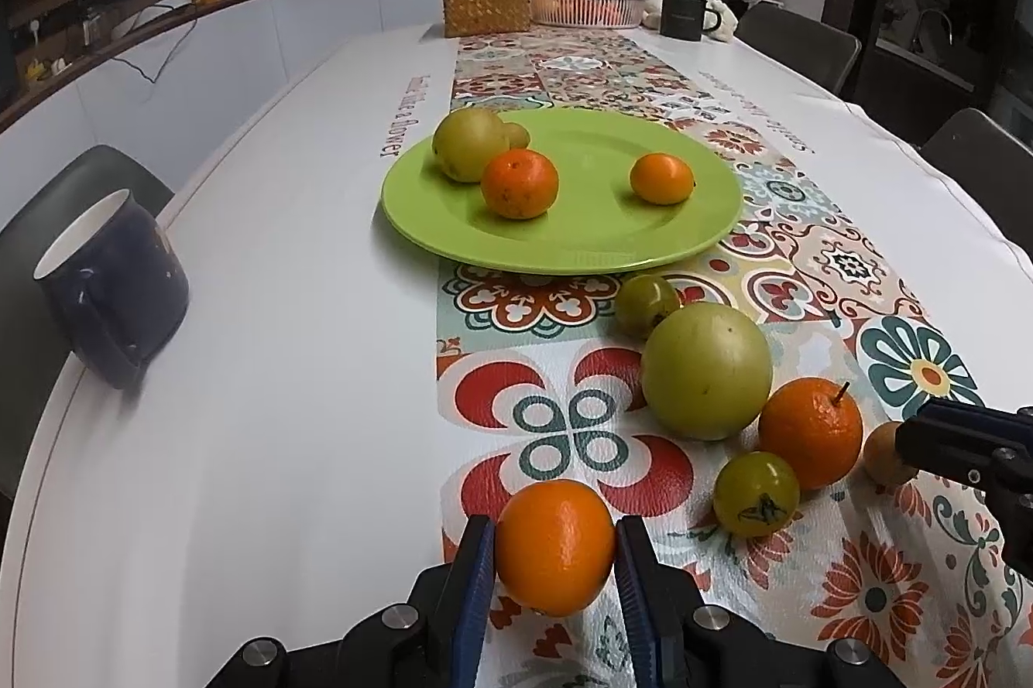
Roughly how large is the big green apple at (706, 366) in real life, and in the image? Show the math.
Real size ≈ 4.8 cm
Opposite edges: (706, 302), (706, 441)
Size in pixels = 441 − 302 = 139 px
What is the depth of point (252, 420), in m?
0.177
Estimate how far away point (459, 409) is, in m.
0.181
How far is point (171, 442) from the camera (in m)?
0.170
